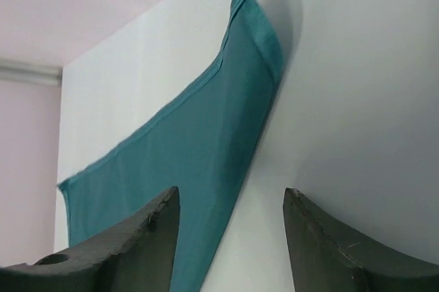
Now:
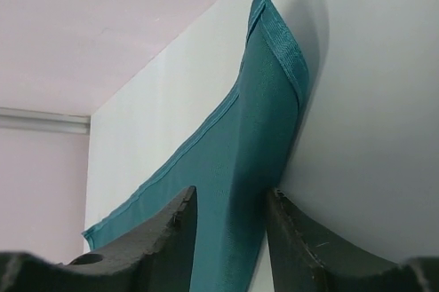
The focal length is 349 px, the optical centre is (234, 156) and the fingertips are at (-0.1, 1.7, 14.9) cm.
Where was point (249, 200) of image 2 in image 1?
[227, 165]
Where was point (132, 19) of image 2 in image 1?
out of view
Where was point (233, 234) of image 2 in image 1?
[215, 195]
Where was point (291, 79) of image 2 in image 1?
[268, 63]
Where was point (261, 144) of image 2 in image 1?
[240, 116]
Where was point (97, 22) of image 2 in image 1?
out of view
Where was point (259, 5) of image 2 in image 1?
out of view
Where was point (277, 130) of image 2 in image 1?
[255, 104]
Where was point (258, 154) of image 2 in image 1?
[237, 126]
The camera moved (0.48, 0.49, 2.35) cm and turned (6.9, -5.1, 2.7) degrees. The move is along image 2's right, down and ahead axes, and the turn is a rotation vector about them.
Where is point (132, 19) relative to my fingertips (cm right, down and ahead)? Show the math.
In image 1: out of view, so can't triangulate
Depth ~ 23.2 cm
Right of the camera ~ -6.8 cm
Down from the camera ~ -9.3 cm
From the fingertips = (right, down, depth) - fingertips = (-6.8, -9.3, 23.2) - (-0.1, 1.7, 14.9) = (-6.7, -11.0, 8.3) cm
Would the fingertips close on that exact spot? no
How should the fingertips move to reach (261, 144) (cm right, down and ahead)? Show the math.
In image 1: (240, 116)
Lens distortion: small
Corrected for the turn = (240, 116) rotated by (-6.9, 5.1, -2.7) degrees = (270, 157)
Shift in y = 157 - 144 = 13 px
Pixels from centre = 157 - 156 = 1 px
Depth = (focal length * move down - pixels from centre * move ahead) / shift = (349 * 0.49 - 1 * 2.35) / 13 = (171.01 - 2.35) / 13 = 168.66 / 13 = 13.0 cm
Right of the camera = (x - centre x) * depth / focal length = (261 - 234) * 13.0 / 349 = 1.0 cm
Down from the camera = (y - centre y) * depth / focal length = (144 - 156) * 13.0 / 349 = -0.4 cm
From the fingertips = (right, down, depth) - fingertips = (1.0, -0.4, 13.0) - (-0.1, 1.7, 14.9) = (1.1, -2.1, -1.9) cm
Would the fingertips close on that exact spot? no
